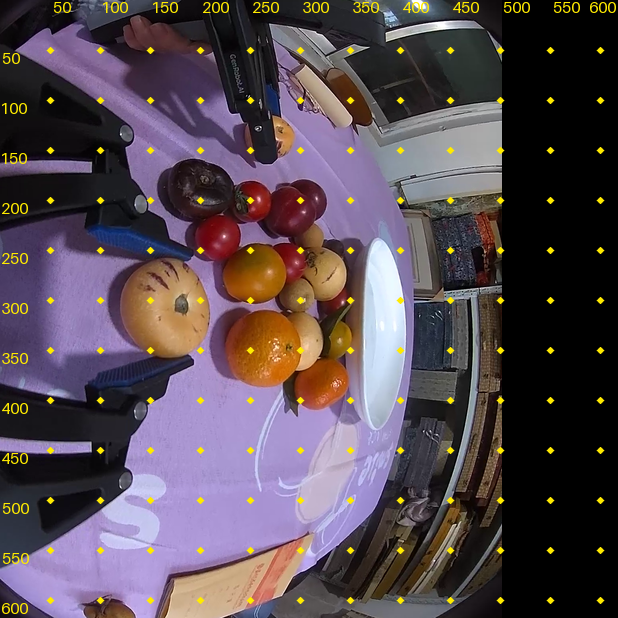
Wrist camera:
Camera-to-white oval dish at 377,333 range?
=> 33.8 cm.
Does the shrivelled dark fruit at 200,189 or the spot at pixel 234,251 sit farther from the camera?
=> The spot at pixel 234,251.
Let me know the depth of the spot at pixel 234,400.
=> 16.1 cm.
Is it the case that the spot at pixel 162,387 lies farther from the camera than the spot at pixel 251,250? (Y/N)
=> N.
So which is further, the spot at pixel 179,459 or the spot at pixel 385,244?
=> The spot at pixel 385,244.
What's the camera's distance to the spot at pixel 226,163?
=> 16.7 cm.
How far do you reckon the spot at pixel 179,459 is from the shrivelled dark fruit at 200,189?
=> 16.4 cm.
